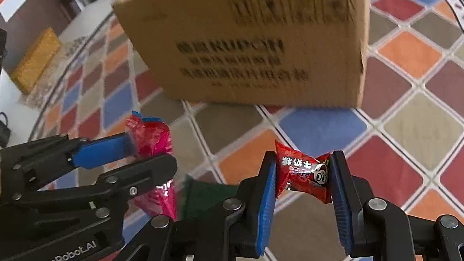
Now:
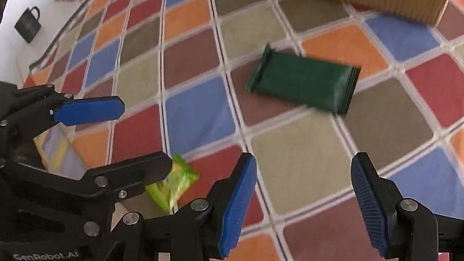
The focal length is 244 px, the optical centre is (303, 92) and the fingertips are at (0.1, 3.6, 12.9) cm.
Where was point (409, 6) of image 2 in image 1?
[321, 97]
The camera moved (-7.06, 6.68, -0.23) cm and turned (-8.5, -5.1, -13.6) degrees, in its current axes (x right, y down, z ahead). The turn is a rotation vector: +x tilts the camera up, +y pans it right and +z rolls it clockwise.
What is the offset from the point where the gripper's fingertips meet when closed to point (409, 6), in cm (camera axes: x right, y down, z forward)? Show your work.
In image 1: (321, 97)
Lens distortion: too large to triangulate
Depth by eye ~ 22.5 cm
Right of the camera ~ 11.0 cm
Down from the camera ~ -8.9 cm
Offset = (right, down, depth) - fingertips = (11.0, -8.9, 22.5) - (0.1, 3.6, 12.9) = (10.9, -12.5, 9.6) cm
Between the fingers? no
